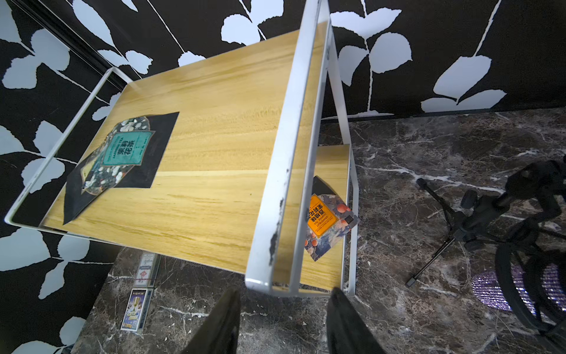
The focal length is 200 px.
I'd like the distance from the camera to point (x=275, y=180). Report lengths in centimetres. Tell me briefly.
From the viewpoint of this photo, point (x=275, y=180) is 9.2 cm away.

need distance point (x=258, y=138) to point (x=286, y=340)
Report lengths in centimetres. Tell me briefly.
In the real scene, point (x=258, y=138) and point (x=286, y=340) are separated by 38.8 cm, point to point.

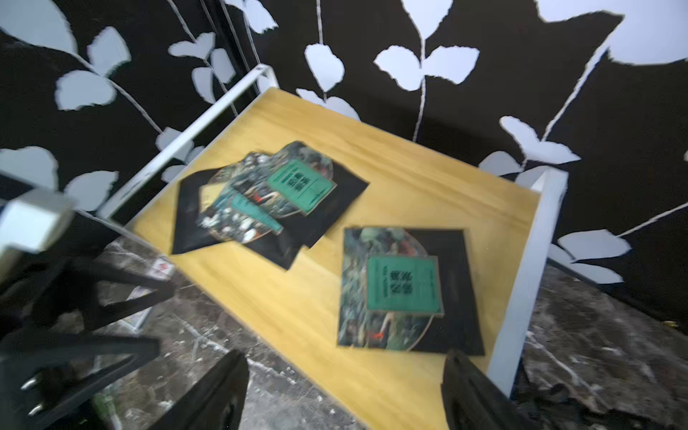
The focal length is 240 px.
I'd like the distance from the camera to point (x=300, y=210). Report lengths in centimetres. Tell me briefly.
From the viewpoint of this photo, point (x=300, y=210) is 19.1 cm away.

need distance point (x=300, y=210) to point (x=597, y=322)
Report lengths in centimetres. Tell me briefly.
In the real scene, point (x=300, y=210) and point (x=597, y=322) are separated by 59.0 cm, point to point.

